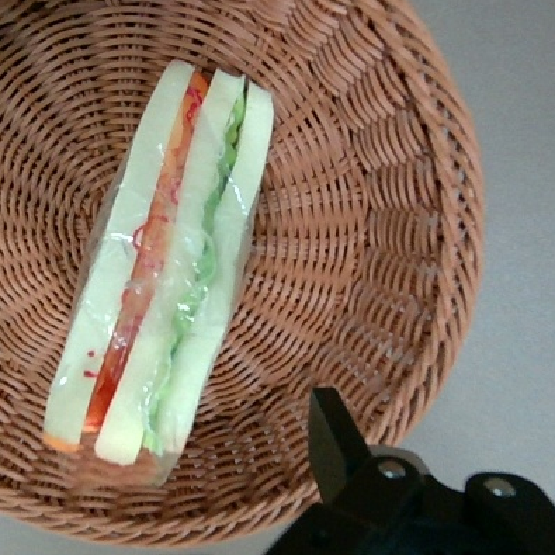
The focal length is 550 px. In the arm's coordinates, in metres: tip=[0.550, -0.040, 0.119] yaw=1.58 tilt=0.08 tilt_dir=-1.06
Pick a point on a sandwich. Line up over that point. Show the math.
Sandwich: pixel (163, 311)
Going straight down, the gripper lands at: (188, 396)
Offset right in the picture: about -0.008 m
Offset up in the picture: about 0.024 m
Picture right, in the arm's axes = (cos(yaw), sin(yaw)) = (cos(1.58), sin(1.58)) = (-0.009, 1.000)
Picture up, in the arm's axes = (-sin(yaw), cos(yaw)) = (-1.000, -0.009)
Move = offset right * picture right + offset up * picture up = -0.008 * (-0.009, 1.000) + 0.024 * (-1.000, -0.009) = (-0.024, -0.008) m
Goal = tip + move = (0.550, -0.040) + (-0.024, -0.008) = (0.526, -0.048) m
Distance to move = sqrt((-0.024)^2 + (-0.008)^2) = 0.025 m
Already lined up (within 0.02 m)? 0.025 >= 0.02, so no
